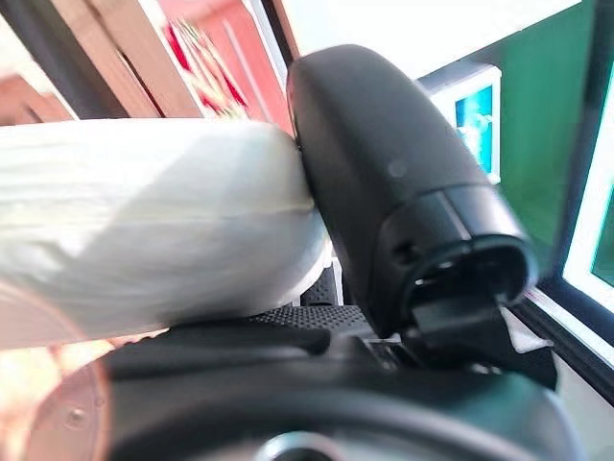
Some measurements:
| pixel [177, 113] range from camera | 432 mm |
